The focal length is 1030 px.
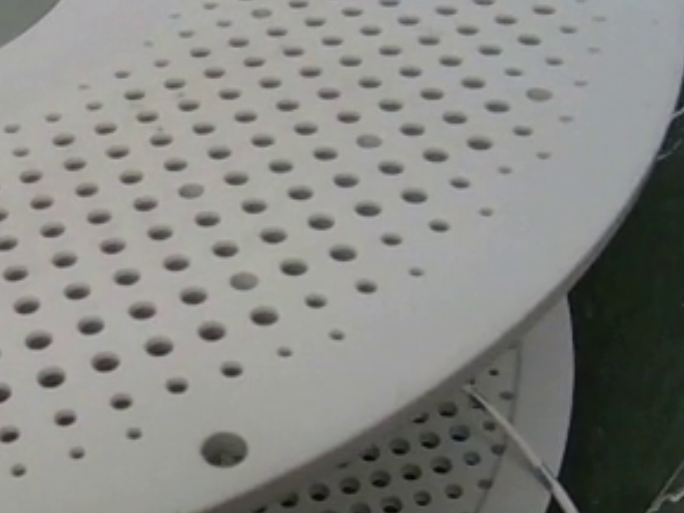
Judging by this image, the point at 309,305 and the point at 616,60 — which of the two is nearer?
the point at 309,305

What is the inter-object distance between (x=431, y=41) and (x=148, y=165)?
0.109ft

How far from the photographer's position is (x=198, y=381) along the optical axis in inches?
3.14

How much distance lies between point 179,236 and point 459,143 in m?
0.027

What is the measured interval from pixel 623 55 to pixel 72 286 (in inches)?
2.30

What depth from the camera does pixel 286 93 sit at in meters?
0.104

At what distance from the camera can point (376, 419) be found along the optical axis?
0.078 metres

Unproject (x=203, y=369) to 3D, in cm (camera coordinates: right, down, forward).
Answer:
(-1.1, 0.9, 8.1)

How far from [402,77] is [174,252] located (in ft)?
0.106

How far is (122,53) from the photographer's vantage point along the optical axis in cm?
10.8

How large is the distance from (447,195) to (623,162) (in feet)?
0.051

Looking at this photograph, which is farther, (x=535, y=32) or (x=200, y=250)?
(x=535, y=32)

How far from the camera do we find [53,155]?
3.81 inches

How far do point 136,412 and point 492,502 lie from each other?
10.9 centimetres

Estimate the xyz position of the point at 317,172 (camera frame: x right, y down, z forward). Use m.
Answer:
(-0.003, -0.008, 0.097)

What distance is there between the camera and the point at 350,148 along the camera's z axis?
0.325ft

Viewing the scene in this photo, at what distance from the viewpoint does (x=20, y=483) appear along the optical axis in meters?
0.072

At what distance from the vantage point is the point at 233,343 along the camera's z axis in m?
0.083

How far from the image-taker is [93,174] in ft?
0.313

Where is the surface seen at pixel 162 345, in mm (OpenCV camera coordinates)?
(-15, 7, 83)
